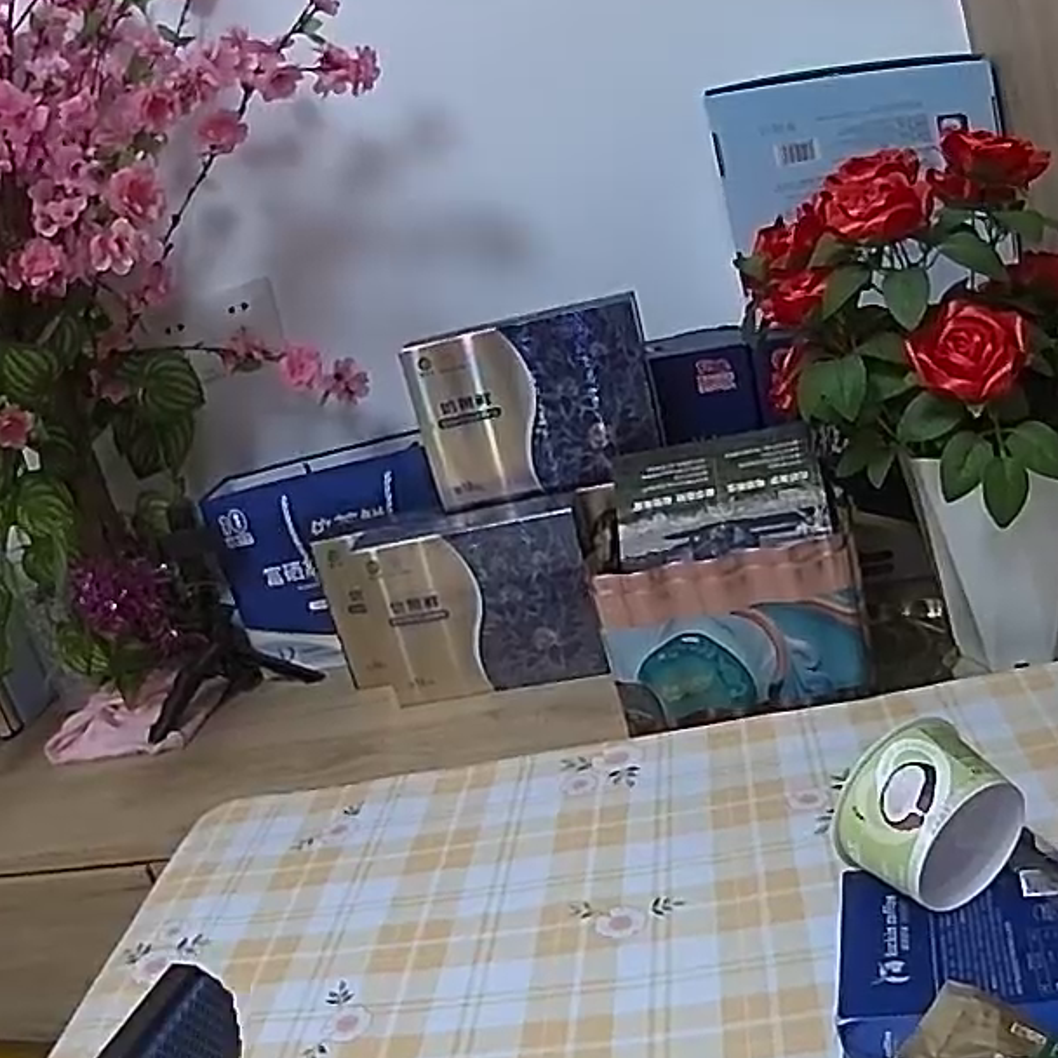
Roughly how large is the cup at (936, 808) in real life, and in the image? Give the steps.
Real size ≈ 7.7 cm
Edges: (871, 878), (984, 758)
Size in pixels = √((984 − 871)² + (878 − 758)²) = 165 px
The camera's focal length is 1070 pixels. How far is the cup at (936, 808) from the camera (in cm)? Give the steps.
Distance = focal length × real size / size in pixels = 1070 × 7.7 / 165 = 49.9 cm
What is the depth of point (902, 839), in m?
0.472
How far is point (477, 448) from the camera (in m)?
0.945
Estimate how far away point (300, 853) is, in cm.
74.3
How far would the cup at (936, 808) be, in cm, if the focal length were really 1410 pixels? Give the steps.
Distance = focal length × real size / size in pixels = 1410 × 7.7 / 165 = 65.8 cm
